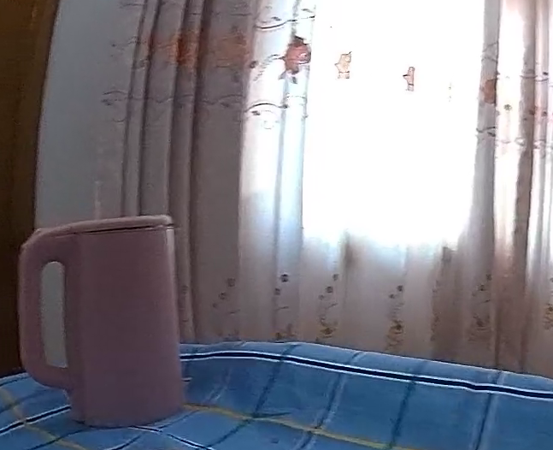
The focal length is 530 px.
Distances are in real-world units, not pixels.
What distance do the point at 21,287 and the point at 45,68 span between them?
85.0 centimetres

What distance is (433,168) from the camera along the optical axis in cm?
140.8

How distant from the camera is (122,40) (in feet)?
3.596

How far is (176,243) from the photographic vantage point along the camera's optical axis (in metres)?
1.172

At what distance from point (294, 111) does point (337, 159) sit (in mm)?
168

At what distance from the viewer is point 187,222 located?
118.9cm

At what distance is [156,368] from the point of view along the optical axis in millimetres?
544

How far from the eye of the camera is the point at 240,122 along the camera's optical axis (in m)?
1.215

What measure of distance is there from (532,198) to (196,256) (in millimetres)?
1022

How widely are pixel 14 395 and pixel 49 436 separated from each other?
10.9 centimetres

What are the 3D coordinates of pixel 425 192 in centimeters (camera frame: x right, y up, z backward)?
(40.0, 9.4, -140.8)

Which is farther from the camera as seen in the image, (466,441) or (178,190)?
(178,190)

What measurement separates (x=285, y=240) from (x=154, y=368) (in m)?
0.733

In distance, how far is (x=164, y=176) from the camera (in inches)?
44.68

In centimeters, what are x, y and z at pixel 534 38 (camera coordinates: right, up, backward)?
(76.8, 66.4, -151.1)

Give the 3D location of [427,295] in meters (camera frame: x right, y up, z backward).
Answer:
(0.422, -0.195, -1.415)

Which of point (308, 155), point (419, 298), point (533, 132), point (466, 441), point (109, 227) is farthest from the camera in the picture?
point (533, 132)

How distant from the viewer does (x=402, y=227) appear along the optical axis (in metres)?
1.392

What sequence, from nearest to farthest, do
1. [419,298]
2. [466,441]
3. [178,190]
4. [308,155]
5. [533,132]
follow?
[466,441] < [178,190] < [308,155] < [419,298] < [533,132]

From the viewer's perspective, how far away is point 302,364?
53.9 centimetres

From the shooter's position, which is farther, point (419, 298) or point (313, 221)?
point (419, 298)

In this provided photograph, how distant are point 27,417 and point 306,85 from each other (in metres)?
0.960

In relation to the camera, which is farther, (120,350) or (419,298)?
(419,298)
